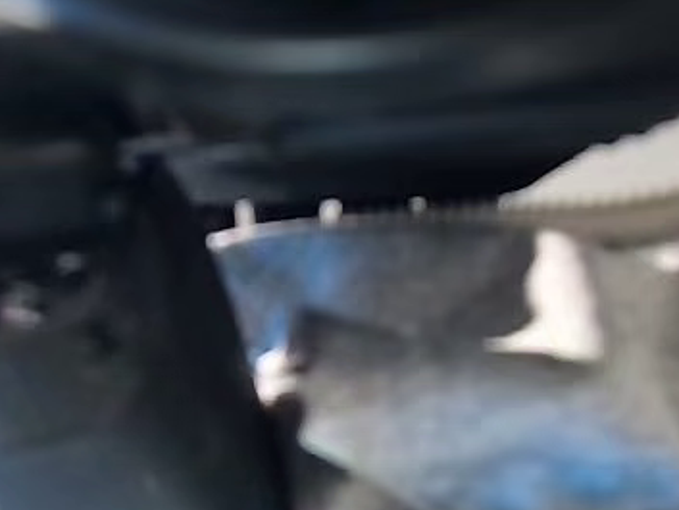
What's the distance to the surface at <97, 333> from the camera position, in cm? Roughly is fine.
6 centimeters

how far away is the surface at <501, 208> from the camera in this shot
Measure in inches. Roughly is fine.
4 inches

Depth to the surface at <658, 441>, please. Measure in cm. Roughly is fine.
8 centimeters

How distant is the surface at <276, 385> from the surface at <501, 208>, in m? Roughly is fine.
0.05 meters

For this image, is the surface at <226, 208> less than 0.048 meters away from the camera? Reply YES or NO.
NO

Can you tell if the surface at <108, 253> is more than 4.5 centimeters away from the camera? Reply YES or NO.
YES

